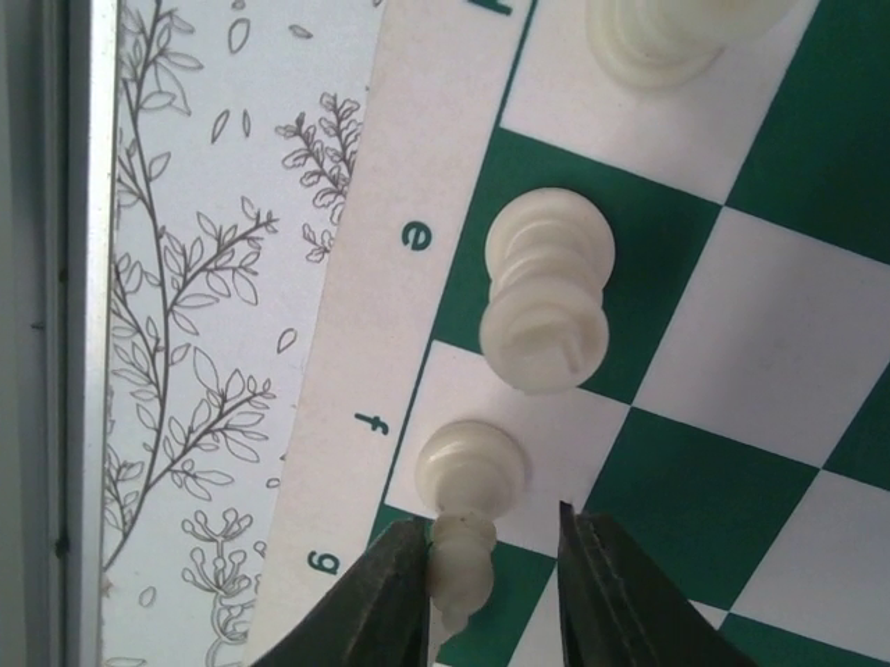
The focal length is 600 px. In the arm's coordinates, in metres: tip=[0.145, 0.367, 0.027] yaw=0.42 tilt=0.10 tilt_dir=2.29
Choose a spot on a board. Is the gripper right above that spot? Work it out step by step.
Board: pixel (791, 348)
Spot straight below the gripper: (505, 550)
Error right in the picture ≈ 0.048 m
Error up in the picture ≈ 0.028 m
Picture right, in the arm's axes = (cos(yaw), sin(yaw)) = (cos(0.42), sin(0.42)) = (0.913, 0.408)
Picture up, in the arm's axes = (-sin(yaw), cos(yaw)) = (-0.408, 0.913)
Move = error right × picture right + error up × picture up = 0.048 × (0.913, 0.408) + 0.028 × (-0.408, 0.913) = (0.032, 0.045) m
Goal = tip + move = (0.145, 0.367) + (0.032, 0.045) = (0.177, 0.412) m
Distance to move = √(0.032² + 0.045²) = 0.055 m
Lined up (within 0.02 m)? 0.055 ≥ 0.02, so no
